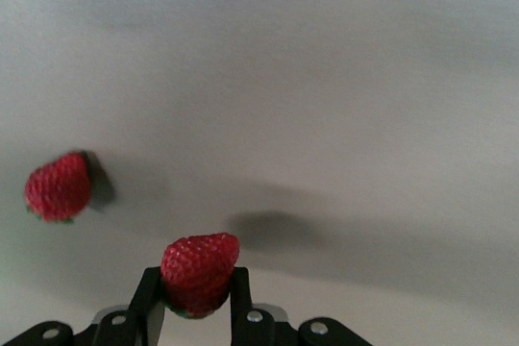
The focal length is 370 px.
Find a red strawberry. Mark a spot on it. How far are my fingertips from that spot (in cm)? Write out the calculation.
Where the fingertips would meet: at (196, 287), depth ≈ 16.4 cm
Red strawberry: at (197, 263), depth ≈ 14.0 cm
Ahead = object depth - fingertip depth = 14.0 - 16.4 = -2.4 cm
Right of the fingertips ≈ 0.2 cm
Down from the fingertips ≈ -1.8 cm
Total distance = sqrt(ahead^2 + right^2 + down^2) = sqrt((-2.4)^2 + 0.2^2 + (-1.8)^2) = 3.0 cm
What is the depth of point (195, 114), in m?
0.161
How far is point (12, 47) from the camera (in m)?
0.176
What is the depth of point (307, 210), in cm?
16.4
